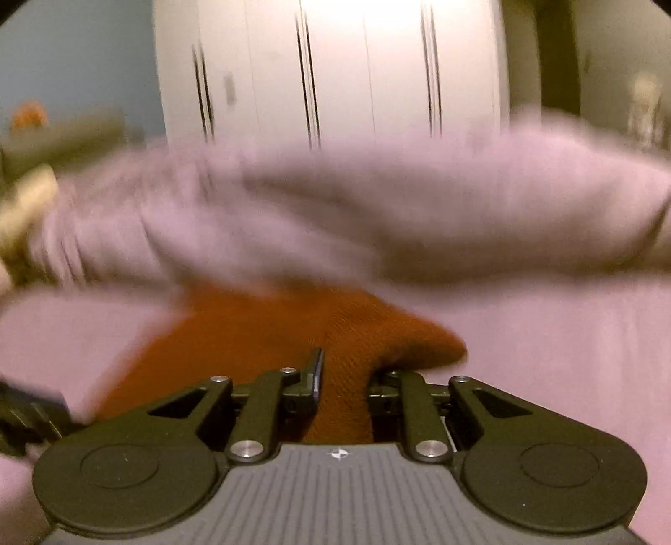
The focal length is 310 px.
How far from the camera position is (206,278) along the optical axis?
0.361 m

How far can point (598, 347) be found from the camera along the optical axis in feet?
0.661

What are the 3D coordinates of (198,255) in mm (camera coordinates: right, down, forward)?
(-177, -35, 361)

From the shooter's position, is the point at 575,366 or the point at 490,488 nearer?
the point at 490,488

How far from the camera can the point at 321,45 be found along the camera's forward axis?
5.163 ft

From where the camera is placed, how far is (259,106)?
6.073 feet

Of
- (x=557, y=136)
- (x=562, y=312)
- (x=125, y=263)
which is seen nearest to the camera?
(x=562, y=312)

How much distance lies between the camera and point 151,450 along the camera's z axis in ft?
0.160

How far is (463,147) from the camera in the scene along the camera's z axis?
0.296m

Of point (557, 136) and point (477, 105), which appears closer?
point (557, 136)

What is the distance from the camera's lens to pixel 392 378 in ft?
0.325

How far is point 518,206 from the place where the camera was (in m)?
0.273

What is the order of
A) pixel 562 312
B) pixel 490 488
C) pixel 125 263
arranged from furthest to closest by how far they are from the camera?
pixel 125 263 → pixel 562 312 → pixel 490 488

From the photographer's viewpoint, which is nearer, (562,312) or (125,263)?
(562,312)

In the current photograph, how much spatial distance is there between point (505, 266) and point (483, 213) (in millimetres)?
72

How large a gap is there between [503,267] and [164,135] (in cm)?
258.1

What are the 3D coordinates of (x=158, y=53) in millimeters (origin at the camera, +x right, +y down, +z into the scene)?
(-1442, -1829, 1654)

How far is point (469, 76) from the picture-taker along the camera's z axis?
152.0 centimetres

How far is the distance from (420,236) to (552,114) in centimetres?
360.6

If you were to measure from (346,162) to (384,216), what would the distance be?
7.4cm

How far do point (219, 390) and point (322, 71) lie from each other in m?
2.118

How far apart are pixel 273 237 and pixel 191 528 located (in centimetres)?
33.0

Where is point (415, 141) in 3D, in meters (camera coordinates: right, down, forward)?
(0.083, -0.155, 0.312)
